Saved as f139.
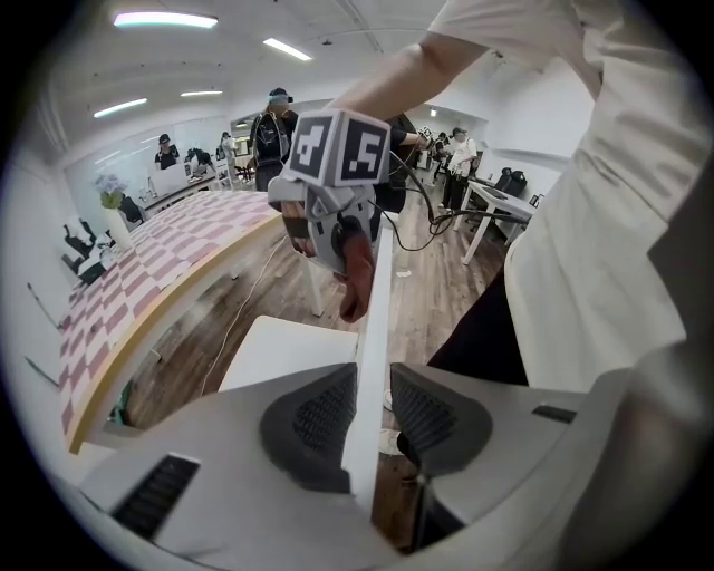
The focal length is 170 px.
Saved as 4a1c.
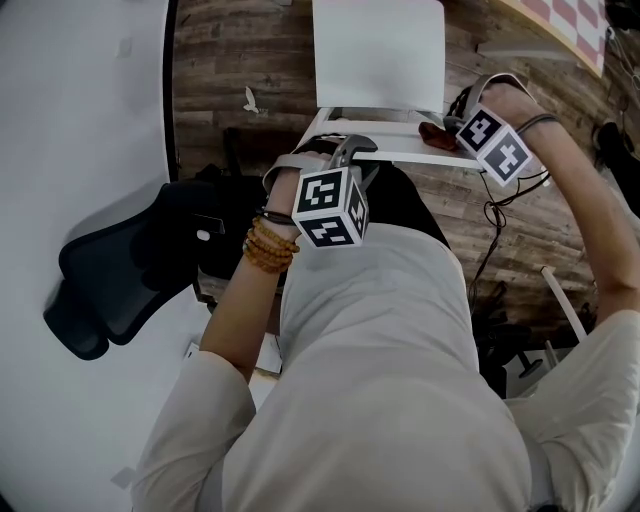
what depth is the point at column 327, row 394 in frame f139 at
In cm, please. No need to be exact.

Approximately 8 cm.

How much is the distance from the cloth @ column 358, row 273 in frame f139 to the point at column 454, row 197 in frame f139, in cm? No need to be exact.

Estimated: 342 cm.

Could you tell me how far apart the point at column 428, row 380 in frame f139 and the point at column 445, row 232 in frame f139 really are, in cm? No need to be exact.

roughly 244 cm

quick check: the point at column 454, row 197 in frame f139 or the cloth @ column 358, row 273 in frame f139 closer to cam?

Pretty sure it's the cloth @ column 358, row 273 in frame f139.

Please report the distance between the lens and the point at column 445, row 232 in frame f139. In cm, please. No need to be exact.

Estimated at 216 cm.

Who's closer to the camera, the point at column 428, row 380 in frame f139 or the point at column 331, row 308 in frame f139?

It looks like the point at column 428, row 380 in frame f139 is nearer.

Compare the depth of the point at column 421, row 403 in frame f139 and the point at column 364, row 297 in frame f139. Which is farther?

The point at column 364, row 297 in frame f139 is more distant.

